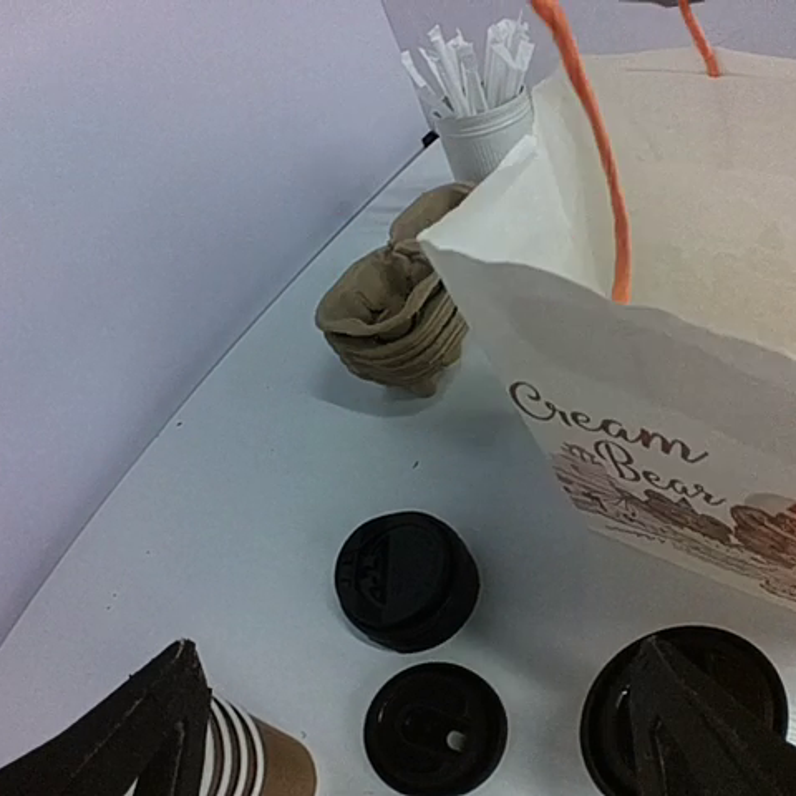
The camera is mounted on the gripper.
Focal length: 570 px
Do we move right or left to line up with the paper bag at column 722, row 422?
right
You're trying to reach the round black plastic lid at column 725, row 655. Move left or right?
For the round black plastic lid at column 725, row 655, it's right.
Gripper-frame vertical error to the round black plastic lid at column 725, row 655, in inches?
For the arm to point straight at the round black plastic lid at column 725, row 655, its up/down shift in the gripper frame is 4 inches down.
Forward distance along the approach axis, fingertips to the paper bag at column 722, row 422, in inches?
Roughly 3 inches ahead of the tips.
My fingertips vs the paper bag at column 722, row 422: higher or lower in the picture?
In the picture, the fingertips appear lower than the paper bag at column 722, row 422.
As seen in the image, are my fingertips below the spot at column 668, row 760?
No.
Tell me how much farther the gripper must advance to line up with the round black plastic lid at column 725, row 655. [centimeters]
Around 7 centimeters to go.
